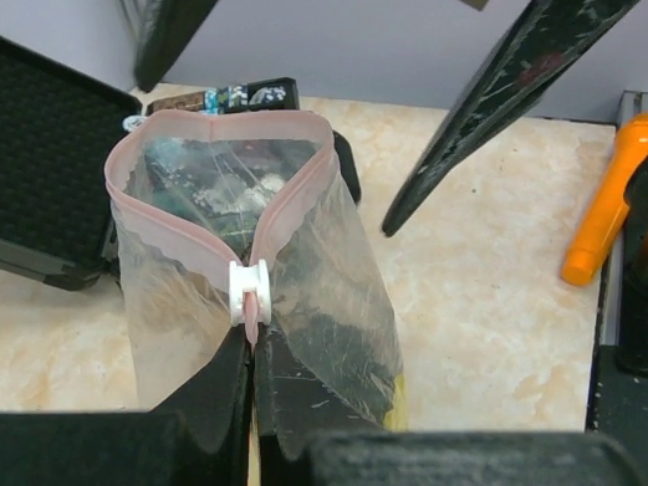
camera depth of pixel column 403, row 65	31.7 inches
camera distance pixel column 430, row 271 minus pixel column 105, row 395	2.9 inches
larger camera distance pixel column 137, row 22 or pixel column 439, row 8	pixel column 137, row 22
pixel column 97, row 377 distance from viewpoint	19.2 inches
viewer distance to pixel column 489, row 293	20.6 inches
Euclidean pixel column 489, row 293–pixel column 105, row 395	14.6 inches
